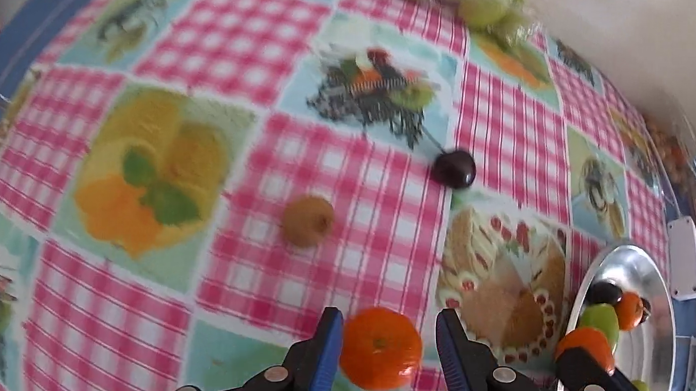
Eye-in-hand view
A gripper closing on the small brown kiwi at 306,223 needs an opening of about 1.0 inches.
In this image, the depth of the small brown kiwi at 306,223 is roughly 5.5 inches.
